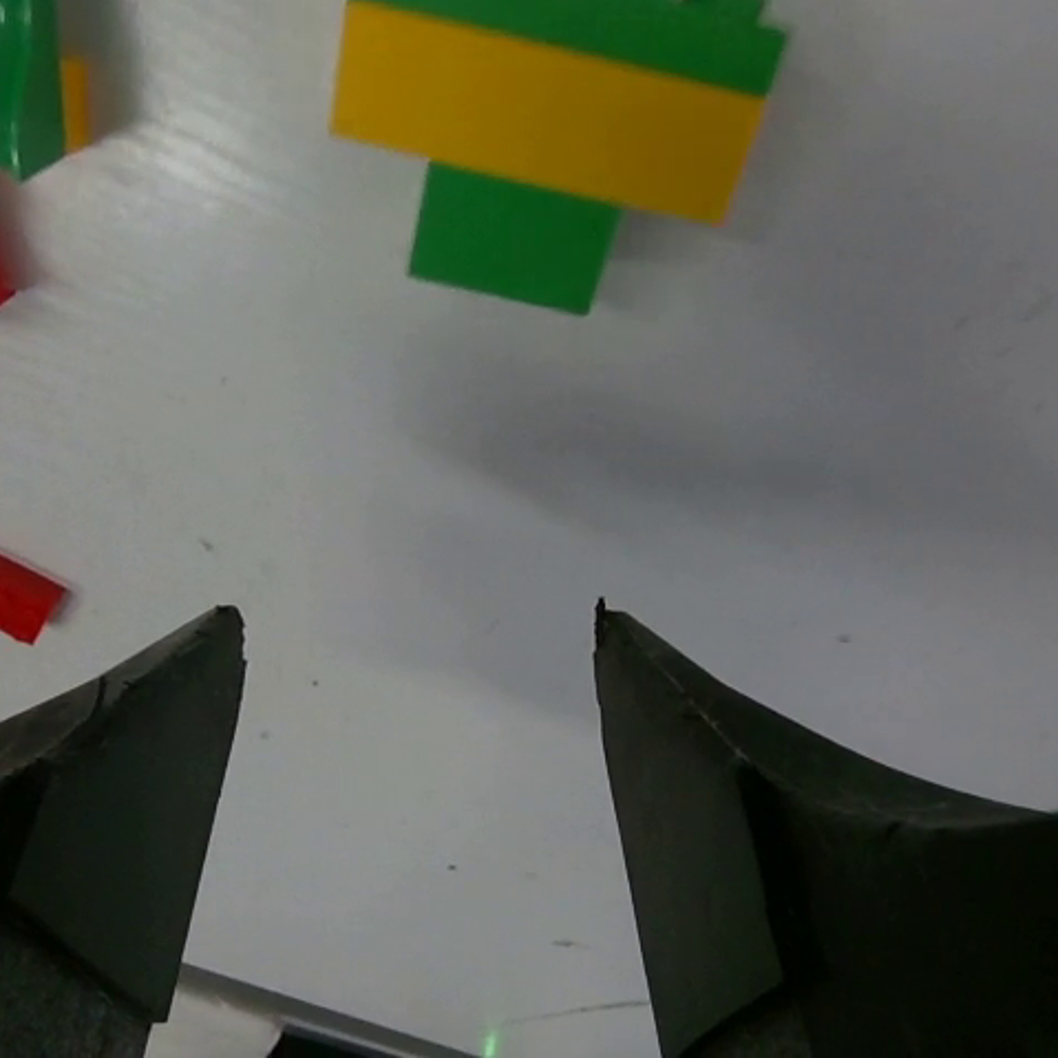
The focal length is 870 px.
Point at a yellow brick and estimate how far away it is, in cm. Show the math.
Location: (489, 102)
Edge pixels: (342, 66), (743, 164)
Span in the image = sqrt((743 - 342)^2 + (164 - 66)^2) = 413 px
Physical span: about 6.3 cm
Distance = focal length * physical span / span in the image = 870 * 6.3 / 413 = 13.3 cm
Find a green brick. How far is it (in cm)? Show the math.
Location: (504, 239)
Edge pixels: (421, 219), (604, 263)
Span in the image = sqrt((604 - 421)^2 + (263 - 219)^2) = 188 px
Physical span: about 3.1 cm
Distance = focal length * physical span / span in the image = 870 * 3.1 / 188 = 14.3 cm
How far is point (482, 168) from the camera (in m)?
0.135
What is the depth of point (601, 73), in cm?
12.7
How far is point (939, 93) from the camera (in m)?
0.152
